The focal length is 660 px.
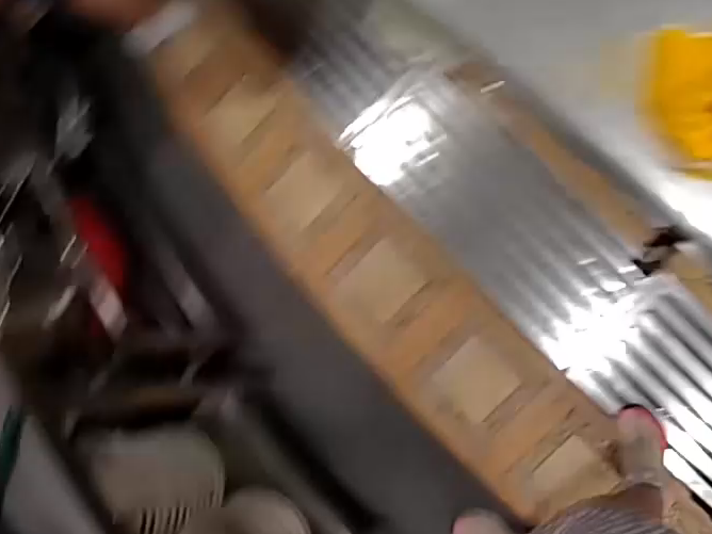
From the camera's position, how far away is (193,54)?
1669 mm

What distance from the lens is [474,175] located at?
55.33 inches

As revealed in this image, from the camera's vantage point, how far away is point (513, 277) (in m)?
1.379

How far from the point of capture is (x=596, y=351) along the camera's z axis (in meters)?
1.313

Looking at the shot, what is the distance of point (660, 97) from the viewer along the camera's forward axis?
50.8 cm

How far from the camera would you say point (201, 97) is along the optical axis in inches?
65.17

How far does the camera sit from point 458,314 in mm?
1435

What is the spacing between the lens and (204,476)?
128.7 centimetres

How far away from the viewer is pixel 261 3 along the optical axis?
1.674 m
